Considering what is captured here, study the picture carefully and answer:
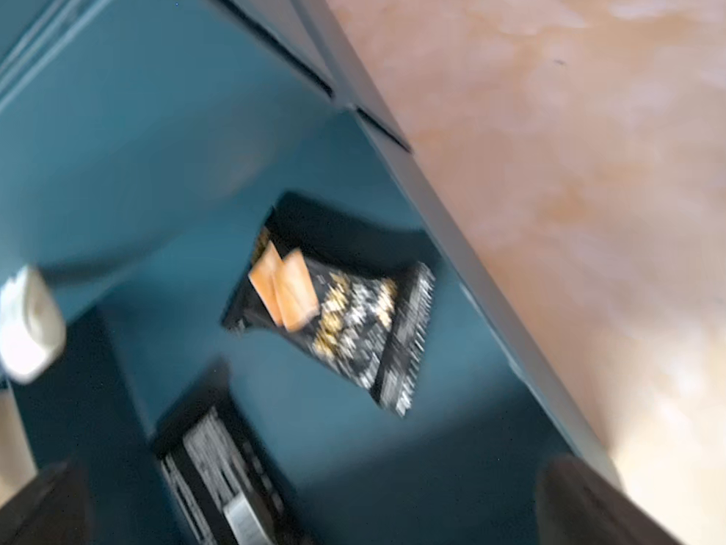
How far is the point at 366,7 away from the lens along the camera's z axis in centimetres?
21.3

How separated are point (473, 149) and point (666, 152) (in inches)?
2.45

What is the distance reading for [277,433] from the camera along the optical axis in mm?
221

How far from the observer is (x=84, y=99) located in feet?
0.273

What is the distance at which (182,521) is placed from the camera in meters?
0.235

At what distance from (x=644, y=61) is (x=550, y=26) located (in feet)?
0.111

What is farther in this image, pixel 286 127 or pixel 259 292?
pixel 259 292

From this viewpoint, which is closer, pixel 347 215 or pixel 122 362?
pixel 347 215

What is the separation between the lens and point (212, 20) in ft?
0.269

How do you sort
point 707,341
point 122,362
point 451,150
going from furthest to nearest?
point 122,362 → point 451,150 → point 707,341

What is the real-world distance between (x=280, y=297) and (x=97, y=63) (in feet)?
0.409

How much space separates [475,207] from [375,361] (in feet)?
0.219

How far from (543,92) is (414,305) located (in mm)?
88

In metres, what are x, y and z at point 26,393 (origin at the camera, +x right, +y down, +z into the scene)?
(-0.143, 0.047, 0.198)

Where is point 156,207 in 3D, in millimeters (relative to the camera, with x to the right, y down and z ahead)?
(-57, -17, 128)

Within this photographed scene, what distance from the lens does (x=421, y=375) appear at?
200 mm

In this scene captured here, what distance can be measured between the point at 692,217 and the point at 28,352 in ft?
0.659

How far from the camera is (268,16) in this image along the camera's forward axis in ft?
0.304

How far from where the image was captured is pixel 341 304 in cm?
18.7

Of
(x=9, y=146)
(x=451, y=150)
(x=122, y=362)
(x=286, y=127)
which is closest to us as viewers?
(x=9, y=146)

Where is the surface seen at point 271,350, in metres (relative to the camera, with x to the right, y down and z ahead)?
(-0.042, 0.032, 0.222)

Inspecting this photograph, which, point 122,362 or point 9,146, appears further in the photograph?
point 122,362

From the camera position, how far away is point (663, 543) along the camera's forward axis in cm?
8.3
